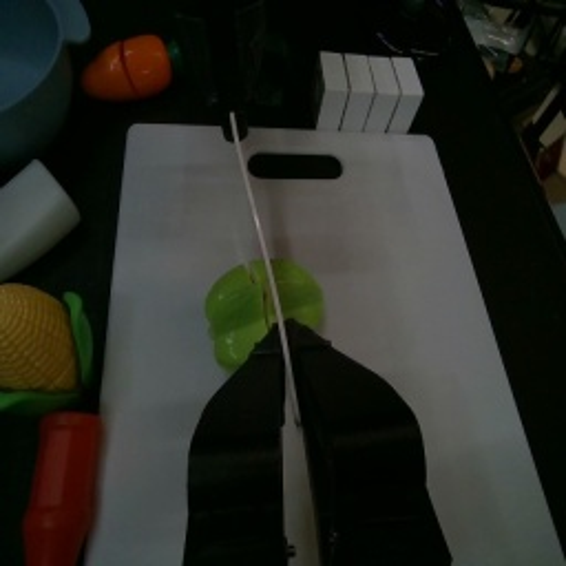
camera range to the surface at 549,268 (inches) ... 11.8
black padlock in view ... no
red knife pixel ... no red knife visible
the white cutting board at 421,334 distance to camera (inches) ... 10.1
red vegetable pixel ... 65,476
